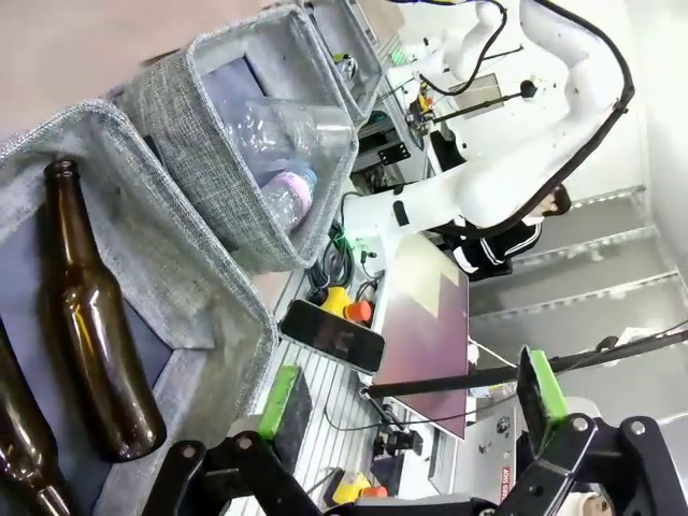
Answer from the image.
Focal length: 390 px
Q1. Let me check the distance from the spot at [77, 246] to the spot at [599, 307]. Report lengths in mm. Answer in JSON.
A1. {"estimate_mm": 3333}

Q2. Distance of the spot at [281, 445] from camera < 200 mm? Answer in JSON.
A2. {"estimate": true}

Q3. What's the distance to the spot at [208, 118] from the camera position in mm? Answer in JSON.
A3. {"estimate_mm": 246}

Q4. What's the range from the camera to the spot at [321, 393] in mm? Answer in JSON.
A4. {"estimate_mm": 706}

